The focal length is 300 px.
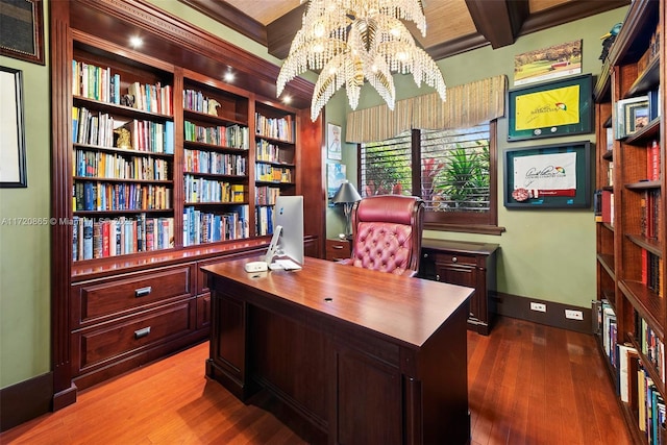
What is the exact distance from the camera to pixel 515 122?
2885mm

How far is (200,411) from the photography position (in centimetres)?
172

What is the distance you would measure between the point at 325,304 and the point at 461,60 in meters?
3.10

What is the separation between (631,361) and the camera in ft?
5.29

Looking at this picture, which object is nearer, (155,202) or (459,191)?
(155,202)

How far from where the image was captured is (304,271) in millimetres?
1928

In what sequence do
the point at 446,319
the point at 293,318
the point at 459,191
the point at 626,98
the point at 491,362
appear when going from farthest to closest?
1. the point at 459,191
2. the point at 491,362
3. the point at 626,98
4. the point at 293,318
5. the point at 446,319

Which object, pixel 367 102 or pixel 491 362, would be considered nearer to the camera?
pixel 491 362

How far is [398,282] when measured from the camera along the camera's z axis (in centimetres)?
164

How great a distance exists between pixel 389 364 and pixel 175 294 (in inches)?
75.7

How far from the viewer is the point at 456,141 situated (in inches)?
130

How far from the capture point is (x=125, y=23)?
2.01m

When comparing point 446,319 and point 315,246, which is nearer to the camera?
point 446,319

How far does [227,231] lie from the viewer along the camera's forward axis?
3111 millimetres

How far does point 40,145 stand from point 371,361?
6.98ft

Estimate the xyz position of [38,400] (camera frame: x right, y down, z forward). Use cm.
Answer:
(-166, 100, 170)

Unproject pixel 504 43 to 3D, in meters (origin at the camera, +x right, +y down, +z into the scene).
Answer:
(1.64, -1.71, 2.88)

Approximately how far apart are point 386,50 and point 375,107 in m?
2.04

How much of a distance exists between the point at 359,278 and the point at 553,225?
2.15 m

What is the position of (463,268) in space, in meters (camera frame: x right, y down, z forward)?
(1.17, 0.41, 2.72)

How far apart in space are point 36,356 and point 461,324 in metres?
2.31

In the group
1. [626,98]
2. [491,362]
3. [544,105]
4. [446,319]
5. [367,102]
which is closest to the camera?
[446,319]

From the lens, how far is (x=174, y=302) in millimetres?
2359
